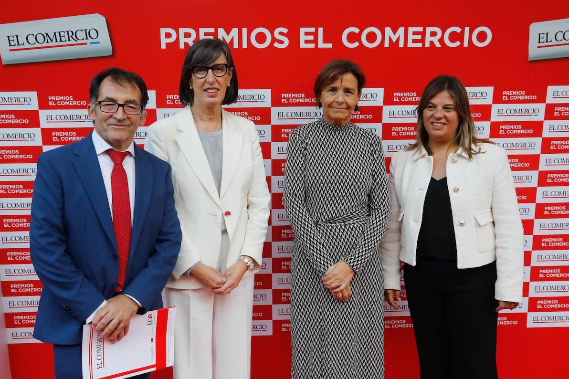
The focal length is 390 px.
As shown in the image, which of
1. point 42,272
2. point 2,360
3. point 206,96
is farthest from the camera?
point 2,360

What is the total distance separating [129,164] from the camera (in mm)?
1529

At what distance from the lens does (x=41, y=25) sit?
207cm

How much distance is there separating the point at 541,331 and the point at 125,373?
8.02 feet

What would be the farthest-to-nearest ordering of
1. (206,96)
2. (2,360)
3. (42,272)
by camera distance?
(2,360), (206,96), (42,272)

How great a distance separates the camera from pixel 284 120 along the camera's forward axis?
226cm

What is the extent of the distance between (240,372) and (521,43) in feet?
7.74

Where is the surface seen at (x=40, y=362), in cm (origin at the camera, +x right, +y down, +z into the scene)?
(-146, 103, 233)

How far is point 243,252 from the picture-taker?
5.82 ft

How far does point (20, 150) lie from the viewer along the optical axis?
217 cm

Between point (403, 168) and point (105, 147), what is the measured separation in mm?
1346

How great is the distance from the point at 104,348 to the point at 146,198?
1.89 feet

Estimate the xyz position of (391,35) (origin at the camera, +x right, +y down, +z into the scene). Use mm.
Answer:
(611, -882, 2199)

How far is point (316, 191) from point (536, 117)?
150 centimetres

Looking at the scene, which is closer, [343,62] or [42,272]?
[42,272]

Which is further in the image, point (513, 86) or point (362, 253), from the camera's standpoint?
point (513, 86)

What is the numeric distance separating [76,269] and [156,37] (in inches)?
53.0

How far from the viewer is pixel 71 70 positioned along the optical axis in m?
2.13

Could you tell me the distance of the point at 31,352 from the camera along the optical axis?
2.32m

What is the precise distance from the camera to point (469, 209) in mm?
1741

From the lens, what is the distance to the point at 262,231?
1.83m

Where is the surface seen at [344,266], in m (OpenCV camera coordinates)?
(0.27, 0.34, 1.74)

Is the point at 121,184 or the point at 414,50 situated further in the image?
the point at 414,50
